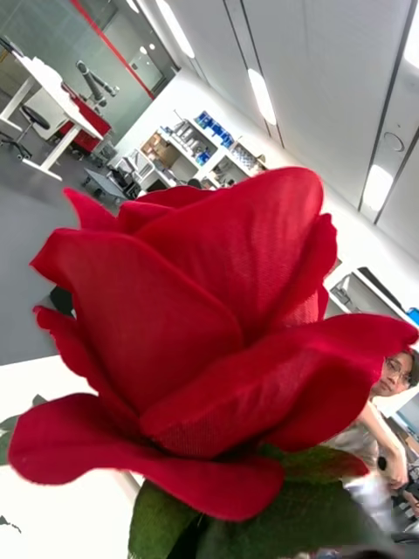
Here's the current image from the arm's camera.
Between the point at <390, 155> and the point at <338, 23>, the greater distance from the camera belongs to the point at <390, 155>.
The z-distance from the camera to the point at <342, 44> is 3.0m.
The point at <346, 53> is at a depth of 3.0m.
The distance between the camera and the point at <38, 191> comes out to 3.7m.
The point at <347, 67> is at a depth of 3.1m.
